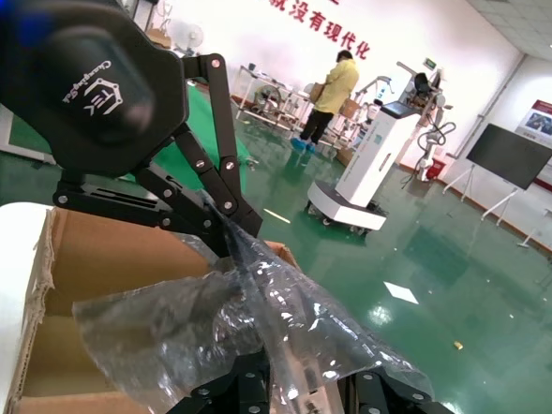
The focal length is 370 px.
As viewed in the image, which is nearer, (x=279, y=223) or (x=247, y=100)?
(x=279, y=223)

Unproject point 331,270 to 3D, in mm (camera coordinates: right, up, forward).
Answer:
(387, -443, 2555)

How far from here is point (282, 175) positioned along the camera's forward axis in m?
3.993

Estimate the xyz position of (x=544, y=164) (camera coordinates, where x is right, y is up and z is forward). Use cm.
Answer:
(430.1, 68.5, 572.4)

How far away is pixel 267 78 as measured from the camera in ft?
17.164

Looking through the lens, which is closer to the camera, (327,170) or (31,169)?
(31,169)

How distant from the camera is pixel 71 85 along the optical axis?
0.167 m

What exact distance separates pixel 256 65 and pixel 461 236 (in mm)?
3723

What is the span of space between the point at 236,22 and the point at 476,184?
16.726 ft

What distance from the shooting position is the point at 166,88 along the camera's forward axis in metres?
0.182

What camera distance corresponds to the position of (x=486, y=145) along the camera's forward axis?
6.518m

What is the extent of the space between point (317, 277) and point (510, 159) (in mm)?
5474

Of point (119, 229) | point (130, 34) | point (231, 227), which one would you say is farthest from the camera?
point (119, 229)

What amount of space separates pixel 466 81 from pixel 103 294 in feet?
24.663

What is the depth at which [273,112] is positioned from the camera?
5423mm

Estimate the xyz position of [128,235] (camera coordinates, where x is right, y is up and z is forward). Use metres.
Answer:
(-0.181, -0.035, 0.456)

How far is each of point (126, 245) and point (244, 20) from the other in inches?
205.88

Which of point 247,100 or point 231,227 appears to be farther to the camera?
point 247,100

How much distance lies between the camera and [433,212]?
537.8 cm

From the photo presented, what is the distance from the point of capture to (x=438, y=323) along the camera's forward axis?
2.505m

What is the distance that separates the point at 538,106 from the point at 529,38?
1.150 metres

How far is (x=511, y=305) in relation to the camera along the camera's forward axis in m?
3.395

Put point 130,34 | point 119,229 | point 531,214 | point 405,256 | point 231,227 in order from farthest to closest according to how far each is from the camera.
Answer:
point 531,214, point 405,256, point 119,229, point 231,227, point 130,34
